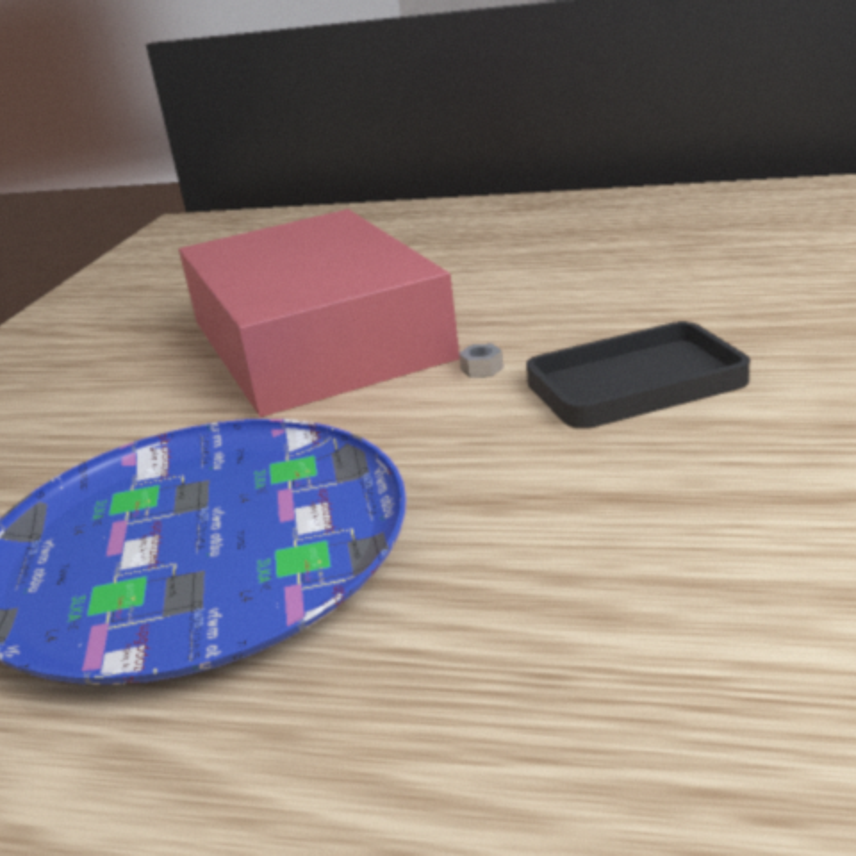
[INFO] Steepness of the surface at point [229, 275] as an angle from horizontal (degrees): 0°
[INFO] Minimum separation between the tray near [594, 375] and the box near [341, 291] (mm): 63 mm
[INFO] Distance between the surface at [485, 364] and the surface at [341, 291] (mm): 108 mm
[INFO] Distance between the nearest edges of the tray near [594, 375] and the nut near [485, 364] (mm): 26 mm
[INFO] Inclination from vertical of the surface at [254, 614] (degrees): 90°
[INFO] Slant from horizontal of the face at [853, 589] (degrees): 0°
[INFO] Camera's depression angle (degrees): 28°
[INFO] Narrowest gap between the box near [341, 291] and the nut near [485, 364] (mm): 11 mm
